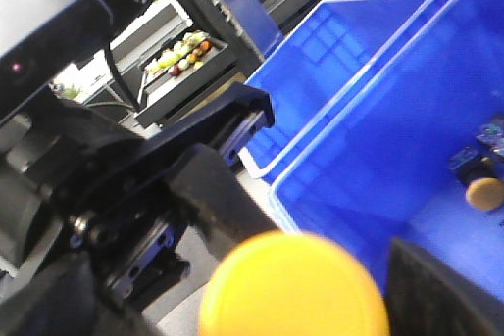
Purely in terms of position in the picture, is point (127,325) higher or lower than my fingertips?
lower
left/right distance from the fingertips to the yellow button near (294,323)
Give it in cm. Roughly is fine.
right 1 cm
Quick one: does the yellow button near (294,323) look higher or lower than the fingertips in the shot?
lower
